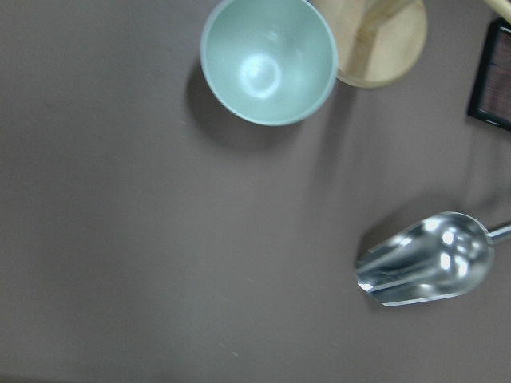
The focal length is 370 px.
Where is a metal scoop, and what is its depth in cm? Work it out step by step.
Pixel: (439, 258)
Edge pixels: (356, 270), (493, 247)
Size in pixels = √((493 − 356)² + (270 − 247)²) = 139 px
True size ≈ 15.5 cm
Depth = focal length × true size / size in pixels = 370 × 15.5 / 139 = 41.3 cm
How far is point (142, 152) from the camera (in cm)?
38.4
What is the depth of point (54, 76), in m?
0.366
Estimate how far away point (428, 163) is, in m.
0.453
